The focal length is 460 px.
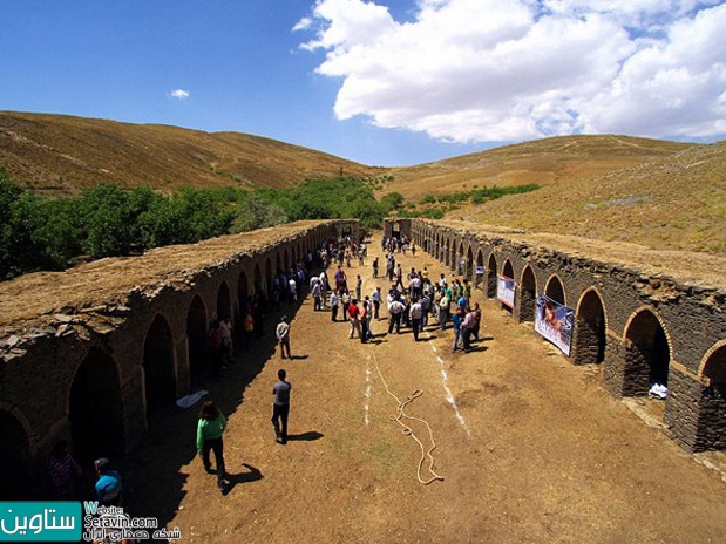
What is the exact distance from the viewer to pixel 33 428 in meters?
6.74

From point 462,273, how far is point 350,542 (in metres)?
22.6

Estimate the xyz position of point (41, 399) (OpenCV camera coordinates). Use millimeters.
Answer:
(-4910, 1946, 6932)

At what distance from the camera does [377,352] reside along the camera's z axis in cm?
1570

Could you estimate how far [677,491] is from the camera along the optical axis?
8.33 m

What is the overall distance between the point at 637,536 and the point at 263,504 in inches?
242

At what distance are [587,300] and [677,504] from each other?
22.1 ft

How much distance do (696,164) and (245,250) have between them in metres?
40.8

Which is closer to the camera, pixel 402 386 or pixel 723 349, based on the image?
pixel 723 349

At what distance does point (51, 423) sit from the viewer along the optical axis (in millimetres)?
7116

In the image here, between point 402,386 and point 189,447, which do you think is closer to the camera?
point 189,447

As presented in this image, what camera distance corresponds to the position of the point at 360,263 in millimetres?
34907

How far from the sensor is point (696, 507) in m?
7.92

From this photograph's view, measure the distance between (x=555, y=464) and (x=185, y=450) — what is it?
24.8 feet

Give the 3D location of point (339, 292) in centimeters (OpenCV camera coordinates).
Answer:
(-110, 97, 2144)

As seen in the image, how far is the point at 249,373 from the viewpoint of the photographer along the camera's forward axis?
45.2 feet

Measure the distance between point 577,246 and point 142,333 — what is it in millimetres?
16798

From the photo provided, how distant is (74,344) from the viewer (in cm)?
771

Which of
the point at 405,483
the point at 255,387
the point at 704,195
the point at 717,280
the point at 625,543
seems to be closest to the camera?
the point at 625,543

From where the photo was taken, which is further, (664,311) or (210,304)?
(210,304)

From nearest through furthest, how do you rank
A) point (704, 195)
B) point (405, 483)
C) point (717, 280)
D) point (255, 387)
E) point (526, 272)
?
point (405, 483) → point (717, 280) → point (255, 387) → point (526, 272) → point (704, 195)

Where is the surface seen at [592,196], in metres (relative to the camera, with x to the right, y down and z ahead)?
(21.93, -7.21, 43.88)

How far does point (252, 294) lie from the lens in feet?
61.4
